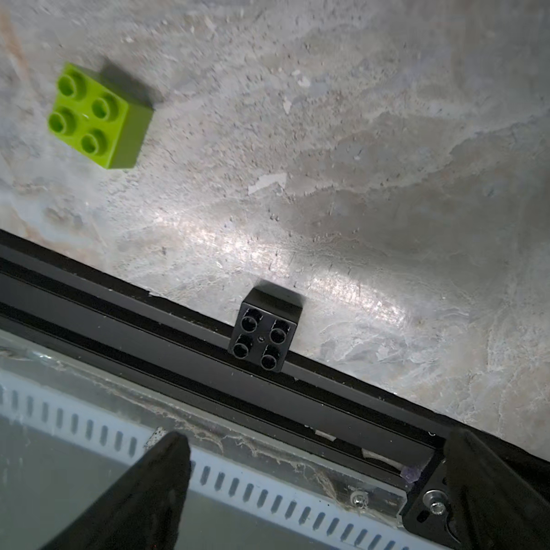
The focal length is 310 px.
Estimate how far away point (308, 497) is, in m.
0.226
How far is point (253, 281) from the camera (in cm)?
18.7
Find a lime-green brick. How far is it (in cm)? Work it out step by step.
Position in the image: (97, 119)
Edge pixels: (77, 150), (116, 89)
Apparent size = sqrt((116 - 77)**2 + (150 - 89)**2) = 72 px
True size ~ 3.3 cm
Depth = focal length * true size / apparent size = 310 * 3.3 / 72 = 14.2 cm
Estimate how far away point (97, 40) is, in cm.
15.5
